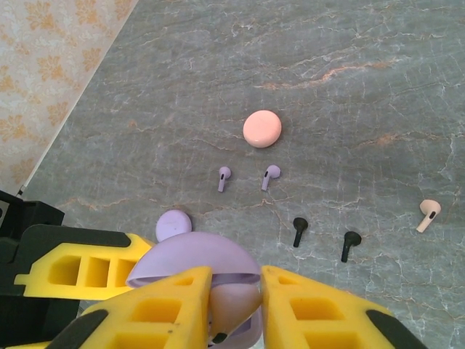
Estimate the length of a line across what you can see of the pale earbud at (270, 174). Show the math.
Physical size: about 2.6 cm
Endpoints: (262, 183), (278, 167)
Size in pixels = sqrt((278 - 262)^2 + (183 - 167)^2) = 23 px
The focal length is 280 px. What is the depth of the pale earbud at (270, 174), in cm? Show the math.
Depth = focal length * physical size / size in pixels = 280 * 2.6 / 23 = 31.7 cm
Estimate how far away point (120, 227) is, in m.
0.415
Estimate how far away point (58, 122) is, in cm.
62.7
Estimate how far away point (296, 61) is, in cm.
39.1
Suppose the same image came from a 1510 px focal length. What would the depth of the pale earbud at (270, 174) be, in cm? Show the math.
Depth = focal length * physical size / size in pixels = 1510 * 2.6 / 23 = 170.7 cm
